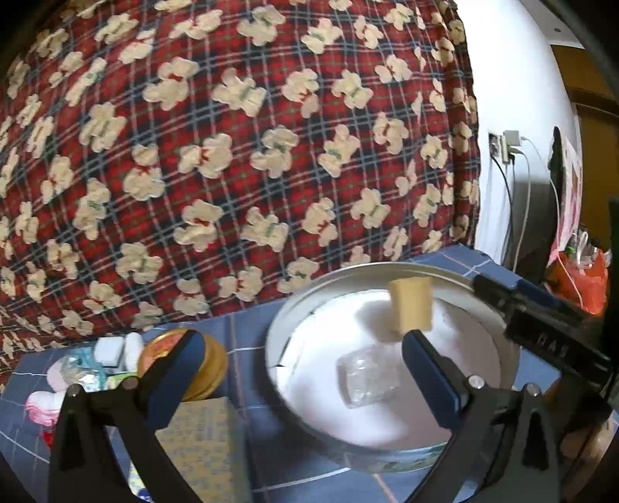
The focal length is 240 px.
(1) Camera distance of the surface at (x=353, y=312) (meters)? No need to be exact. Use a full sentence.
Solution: From the viewpoint of this photo, the surface at (x=353, y=312) is 0.33 meters away.
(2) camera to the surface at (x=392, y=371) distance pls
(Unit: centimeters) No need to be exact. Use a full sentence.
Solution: The camera is separated from the surface at (x=392, y=371) by 21 centimeters.
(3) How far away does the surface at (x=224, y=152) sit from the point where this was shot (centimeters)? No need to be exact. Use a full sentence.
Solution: Looking through the camera, the surface at (x=224, y=152) is about 28 centimeters away.
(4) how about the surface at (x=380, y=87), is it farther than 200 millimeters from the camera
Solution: yes
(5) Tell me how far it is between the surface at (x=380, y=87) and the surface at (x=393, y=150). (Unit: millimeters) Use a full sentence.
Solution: The Euclidean distance from the surface at (x=380, y=87) to the surface at (x=393, y=150) measures 122 millimeters.
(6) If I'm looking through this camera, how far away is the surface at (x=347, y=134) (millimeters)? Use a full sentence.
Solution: The surface at (x=347, y=134) is at a depth of 337 millimeters.
